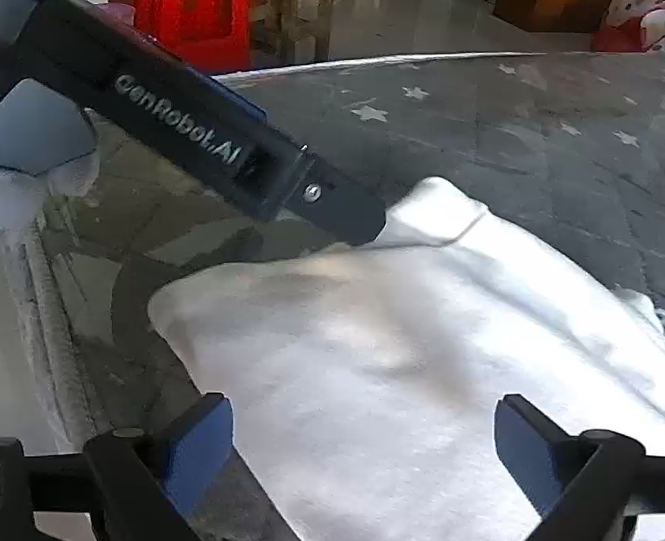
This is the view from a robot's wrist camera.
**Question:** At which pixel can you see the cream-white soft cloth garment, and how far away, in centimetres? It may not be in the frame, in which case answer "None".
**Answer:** (x=403, y=347), 20.5 centimetres

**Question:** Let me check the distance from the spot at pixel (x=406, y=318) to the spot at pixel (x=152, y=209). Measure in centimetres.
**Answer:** 15.1 centimetres

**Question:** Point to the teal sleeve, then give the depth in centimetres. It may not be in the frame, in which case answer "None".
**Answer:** None

